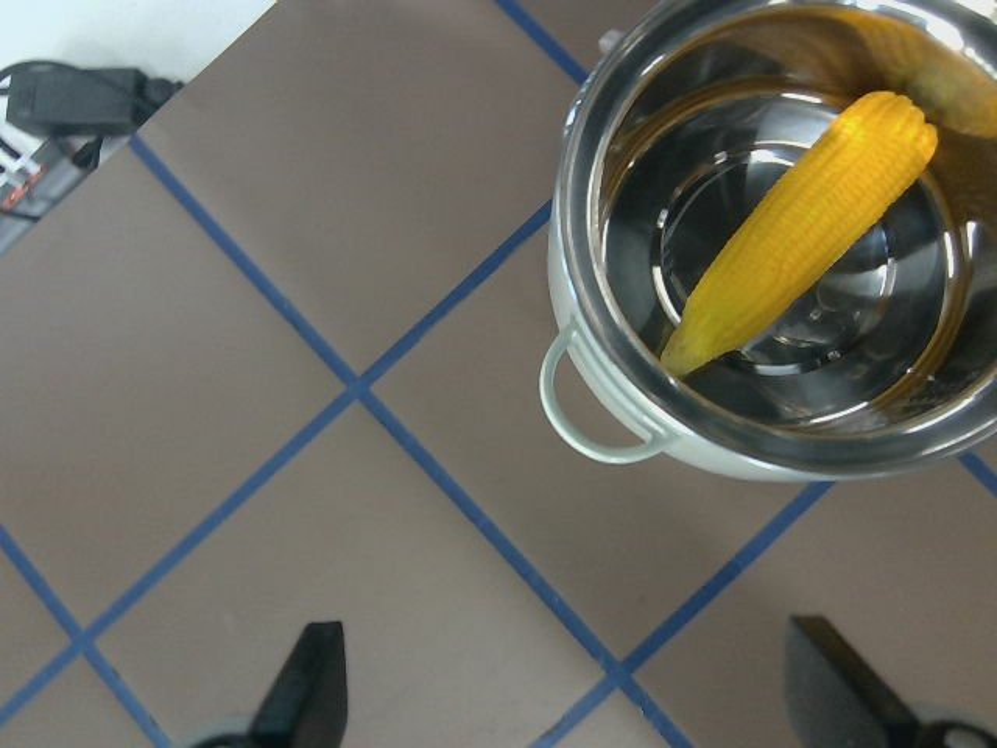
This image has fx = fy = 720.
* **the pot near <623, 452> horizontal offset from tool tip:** right 4.2 centimeters
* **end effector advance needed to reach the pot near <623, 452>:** 16.7 centimeters
